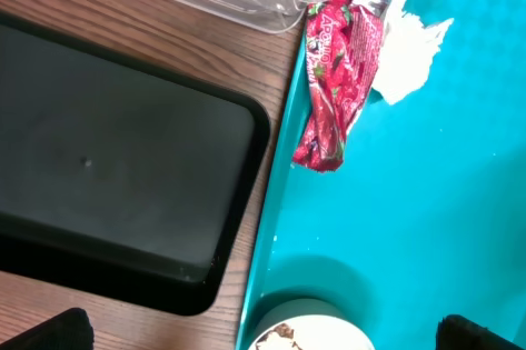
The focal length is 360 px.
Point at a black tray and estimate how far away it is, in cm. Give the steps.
Position in the image: (85, 153)
Edges: (37, 278), (95, 45)
Apparent size = sqrt((95 - 37)^2 + (278 - 45)^2) = 240 px
Actual size ≈ 19.4 cm
Distance from the camera = focal length * actual size / apparent size = 360 * 19.4 / 240 = 29.1 cm
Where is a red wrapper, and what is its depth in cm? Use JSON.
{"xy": [345, 28], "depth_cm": 25.6}
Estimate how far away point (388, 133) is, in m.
0.306
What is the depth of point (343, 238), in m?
0.332
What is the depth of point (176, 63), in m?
0.281
